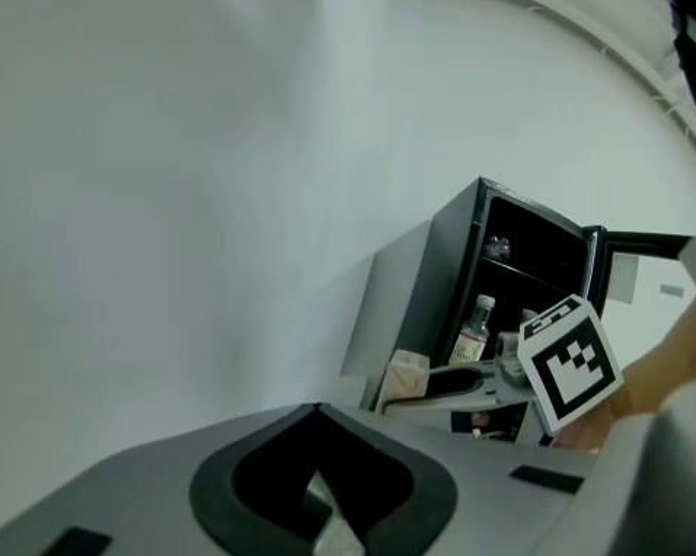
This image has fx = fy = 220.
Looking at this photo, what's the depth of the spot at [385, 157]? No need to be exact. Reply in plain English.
From the viewpoint of this photo, the spot at [385, 157] is 29 in away.
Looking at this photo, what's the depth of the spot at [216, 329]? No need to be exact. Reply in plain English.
From the viewpoint of this photo, the spot at [216, 329] is 9 in away.
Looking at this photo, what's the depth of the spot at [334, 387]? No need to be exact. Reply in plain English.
From the viewpoint of this photo, the spot at [334, 387] is 29 in away.
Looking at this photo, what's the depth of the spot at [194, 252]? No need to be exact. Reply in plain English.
From the viewpoint of this photo, the spot at [194, 252] is 7 in away.
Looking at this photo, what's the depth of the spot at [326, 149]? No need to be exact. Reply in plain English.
From the viewpoint of this photo, the spot at [326, 149] is 19 in away.
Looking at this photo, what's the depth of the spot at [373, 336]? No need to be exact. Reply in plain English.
From the viewpoint of this photo, the spot at [373, 336] is 32 in away.
